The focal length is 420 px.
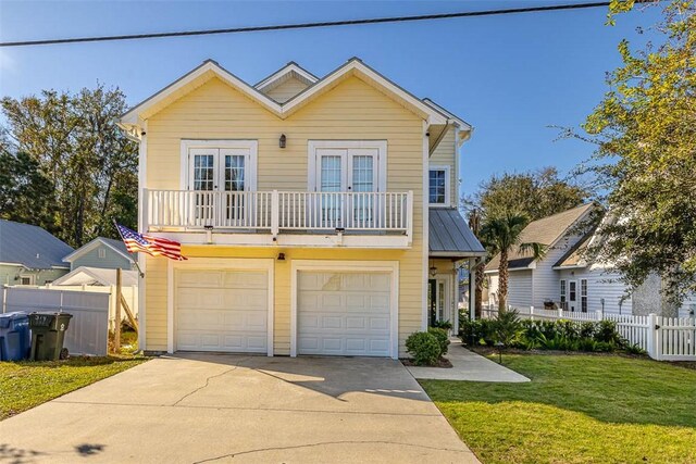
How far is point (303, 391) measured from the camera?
7137mm

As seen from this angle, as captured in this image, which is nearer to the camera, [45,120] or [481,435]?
[481,435]

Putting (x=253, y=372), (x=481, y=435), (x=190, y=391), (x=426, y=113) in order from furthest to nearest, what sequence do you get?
(x=426, y=113)
(x=253, y=372)
(x=190, y=391)
(x=481, y=435)

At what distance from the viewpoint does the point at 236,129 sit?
1065 cm

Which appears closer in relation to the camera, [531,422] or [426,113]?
[531,422]

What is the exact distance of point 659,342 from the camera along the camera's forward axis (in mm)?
11281

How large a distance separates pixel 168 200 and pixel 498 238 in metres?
12.2

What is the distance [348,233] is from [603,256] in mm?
6497

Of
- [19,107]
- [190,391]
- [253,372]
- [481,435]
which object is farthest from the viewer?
[19,107]

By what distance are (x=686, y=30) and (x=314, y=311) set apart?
350 inches

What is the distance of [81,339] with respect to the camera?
10.1 m

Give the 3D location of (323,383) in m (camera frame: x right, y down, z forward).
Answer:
(-0.45, 2.80, 7.78)

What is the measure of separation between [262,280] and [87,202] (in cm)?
3114

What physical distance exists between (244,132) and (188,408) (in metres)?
6.81

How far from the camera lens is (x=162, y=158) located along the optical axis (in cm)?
1062

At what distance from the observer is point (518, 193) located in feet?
124

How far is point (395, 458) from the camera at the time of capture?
15.1 feet

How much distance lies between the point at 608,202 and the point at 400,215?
473 cm

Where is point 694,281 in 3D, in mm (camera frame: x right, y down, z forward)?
(7980, 1153, 9688)

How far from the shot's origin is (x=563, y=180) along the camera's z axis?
36.5ft

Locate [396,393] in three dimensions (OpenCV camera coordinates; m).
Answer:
(0.82, 2.73, 7.09)

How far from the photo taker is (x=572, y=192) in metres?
35.6

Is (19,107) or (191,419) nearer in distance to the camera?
(191,419)
